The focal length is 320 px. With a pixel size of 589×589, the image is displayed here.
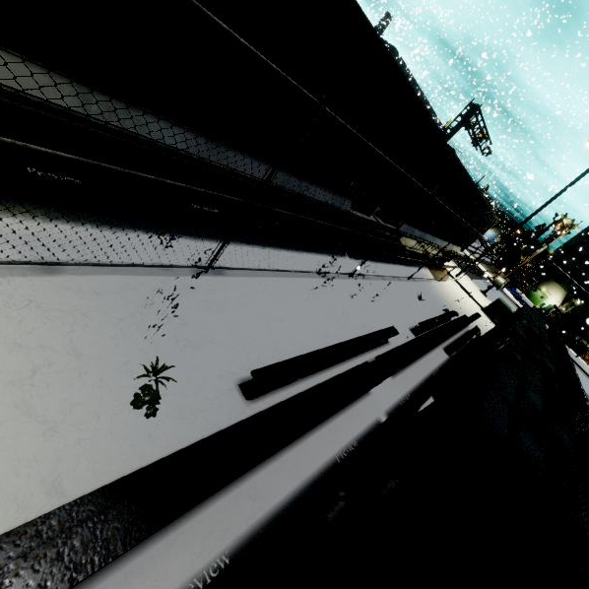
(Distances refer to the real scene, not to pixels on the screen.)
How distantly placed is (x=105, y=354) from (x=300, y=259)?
17.0 ft

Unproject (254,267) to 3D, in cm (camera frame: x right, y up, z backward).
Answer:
(-80, 55, -632)

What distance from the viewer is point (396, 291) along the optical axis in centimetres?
1145

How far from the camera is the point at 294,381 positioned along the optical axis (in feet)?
16.2

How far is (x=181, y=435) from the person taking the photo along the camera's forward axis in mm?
3331

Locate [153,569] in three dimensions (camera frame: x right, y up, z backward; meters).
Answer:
(-1.11, -2.17, -2.52)

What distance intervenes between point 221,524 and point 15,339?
261cm

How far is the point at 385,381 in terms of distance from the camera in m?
6.68

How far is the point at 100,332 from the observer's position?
354 centimetres

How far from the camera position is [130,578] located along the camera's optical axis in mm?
2402

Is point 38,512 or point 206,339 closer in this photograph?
point 38,512

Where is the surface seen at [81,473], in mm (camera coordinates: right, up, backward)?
(-1765, -1479, -2638)

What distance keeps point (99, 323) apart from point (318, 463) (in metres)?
3.22

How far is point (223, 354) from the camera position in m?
4.43

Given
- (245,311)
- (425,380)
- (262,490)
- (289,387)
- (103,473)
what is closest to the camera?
(103,473)

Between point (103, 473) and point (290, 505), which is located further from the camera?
point (290, 505)

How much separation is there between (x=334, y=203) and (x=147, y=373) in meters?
5.40

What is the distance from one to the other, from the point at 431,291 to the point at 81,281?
14.4 metres

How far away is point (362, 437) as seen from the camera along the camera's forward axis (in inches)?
199

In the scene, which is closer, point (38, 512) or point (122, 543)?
point (122, 543)

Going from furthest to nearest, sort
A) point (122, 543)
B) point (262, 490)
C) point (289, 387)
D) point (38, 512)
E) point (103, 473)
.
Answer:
point (289, 387), point (262, 490), point (103, 473), point (38, 512), point (122, 543)

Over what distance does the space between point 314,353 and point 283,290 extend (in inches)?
74.0

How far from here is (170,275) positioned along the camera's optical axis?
15.9ft
